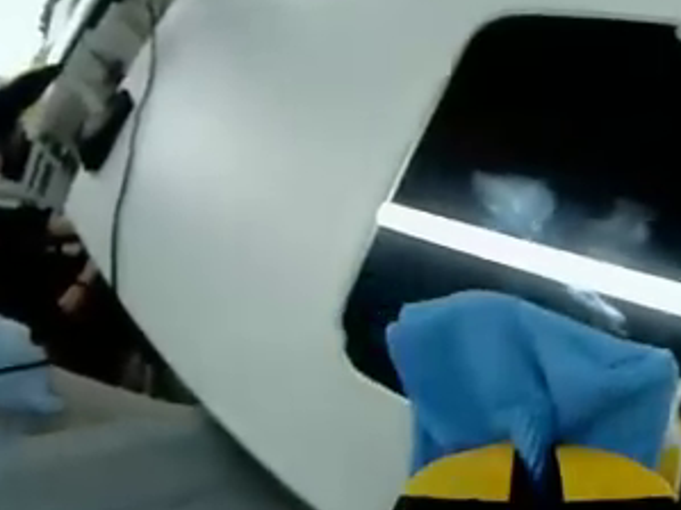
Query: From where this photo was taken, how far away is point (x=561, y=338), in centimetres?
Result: Roughly 11.0 cm from the viewpoint.
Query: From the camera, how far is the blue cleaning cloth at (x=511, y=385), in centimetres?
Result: I'd say 10.8 cm.
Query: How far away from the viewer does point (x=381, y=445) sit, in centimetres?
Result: About 16.0 cm from the camera.
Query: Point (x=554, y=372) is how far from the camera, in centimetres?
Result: About 10.3 cm from the camera.
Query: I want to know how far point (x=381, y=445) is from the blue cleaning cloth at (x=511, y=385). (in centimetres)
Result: That's roughly 6.9 cm.
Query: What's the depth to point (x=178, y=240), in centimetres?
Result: Roughly 30.4 cm.
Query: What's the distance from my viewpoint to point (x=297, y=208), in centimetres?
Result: 22.9 cm.
